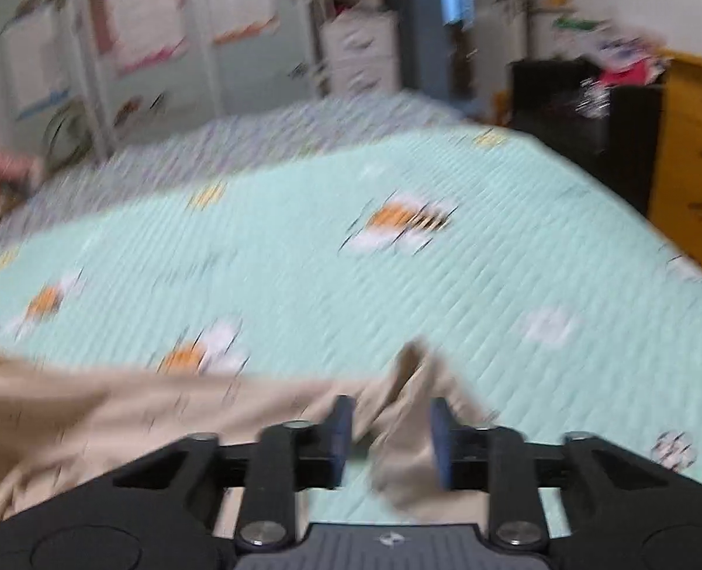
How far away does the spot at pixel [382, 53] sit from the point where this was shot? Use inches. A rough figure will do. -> Around 83 inches.
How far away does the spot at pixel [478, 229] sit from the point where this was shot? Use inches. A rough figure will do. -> Around 20 inches.
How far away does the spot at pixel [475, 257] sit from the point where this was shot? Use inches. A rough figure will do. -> Around 18 inches.
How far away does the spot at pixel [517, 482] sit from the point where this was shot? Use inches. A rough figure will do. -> Around 3 inches.
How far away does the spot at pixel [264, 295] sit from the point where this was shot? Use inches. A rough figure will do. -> Around 18 inches.
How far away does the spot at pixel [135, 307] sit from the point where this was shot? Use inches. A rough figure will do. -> Around 20 inches.
